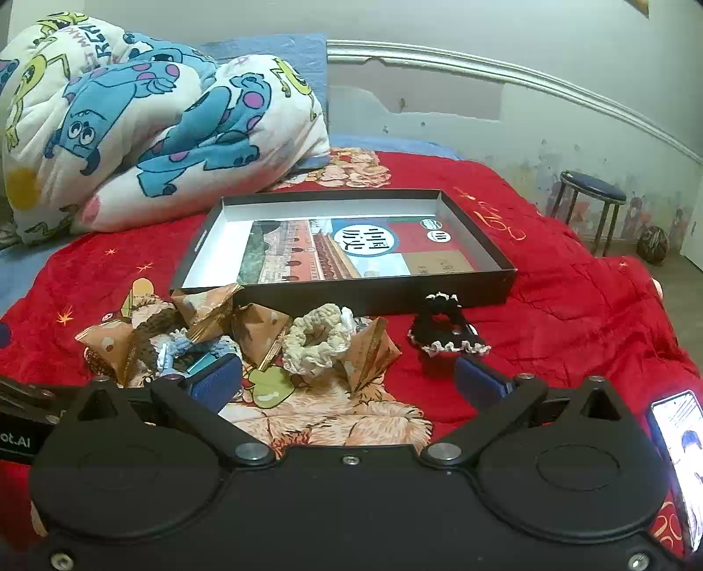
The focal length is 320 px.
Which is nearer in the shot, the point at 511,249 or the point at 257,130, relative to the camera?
the point at 511,249

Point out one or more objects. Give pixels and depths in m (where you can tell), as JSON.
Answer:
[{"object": "cream scrunchie", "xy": [319, 343]}, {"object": "monster-print white quilt", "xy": [132, 128], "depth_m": 0.380}, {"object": "box", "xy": [374, 299], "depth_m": 0.270}, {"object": "packets", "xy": [207, 310], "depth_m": 0.220}, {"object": "lit phone", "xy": [679, 457]}]

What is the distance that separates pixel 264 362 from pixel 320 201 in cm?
26.0

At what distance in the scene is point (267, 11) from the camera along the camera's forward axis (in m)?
0.864

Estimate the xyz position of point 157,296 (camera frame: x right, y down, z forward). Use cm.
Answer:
(-19.8, 2.1, 29.6)

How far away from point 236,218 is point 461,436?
42.1 centimetres

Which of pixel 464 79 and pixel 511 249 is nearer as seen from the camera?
pixel 511 249

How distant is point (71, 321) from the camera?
242 mm

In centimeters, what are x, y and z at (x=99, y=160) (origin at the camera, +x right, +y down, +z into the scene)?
(-38.1, -17.5, 36.8)

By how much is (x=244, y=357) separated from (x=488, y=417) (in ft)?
0.668

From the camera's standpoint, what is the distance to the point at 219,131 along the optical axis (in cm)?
42.8

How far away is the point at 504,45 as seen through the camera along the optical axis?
0.953 metres

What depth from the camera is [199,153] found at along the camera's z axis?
0.422 m

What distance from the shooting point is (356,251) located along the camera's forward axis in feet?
1.189

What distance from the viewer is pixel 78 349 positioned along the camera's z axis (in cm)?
21.6

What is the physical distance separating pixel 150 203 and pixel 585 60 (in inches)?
67.34

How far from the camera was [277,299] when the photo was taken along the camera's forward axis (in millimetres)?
259

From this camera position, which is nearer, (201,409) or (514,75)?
(201,409)
